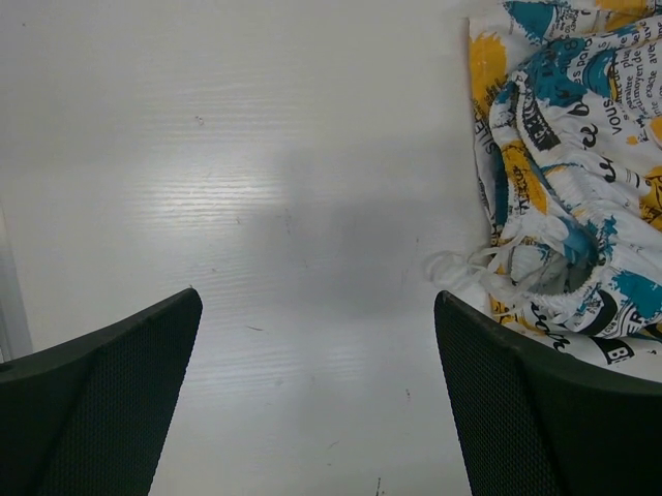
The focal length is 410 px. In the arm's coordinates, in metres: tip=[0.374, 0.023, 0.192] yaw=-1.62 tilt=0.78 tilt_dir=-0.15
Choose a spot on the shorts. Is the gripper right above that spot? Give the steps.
Shorts: pixel (579, 155)
Going straight down, the gripper lands at: (302, 249)
Gap right in the image ≈ 0.198 m
Gap up in the image ≈ 0.073 m
Image right, in the arm's axes = (cos(yaw), sin(yaw)) = (cos(-1.62), sin(-1.62)) = (-0.049, -0.999)
Image up, in the arm's axes = (-sin(yaw), cos(yaw)) = (0.999, -0.049)
Move = gap right × image right + gap up × image up = 0.198 × (-0.049, -0.999) + 0.073 × (0.999, -0.049) = (0.063, -0.201) m
Target = tip + move = (0.374, 0.023) + (0.063, -0.201) = (0.437, -0.178) m
Distance to move = √(0.063² + (-0.201)²) = 0.211 m
Lined up (within 0.02 m)? 0.211 ≥ 0.02, so no
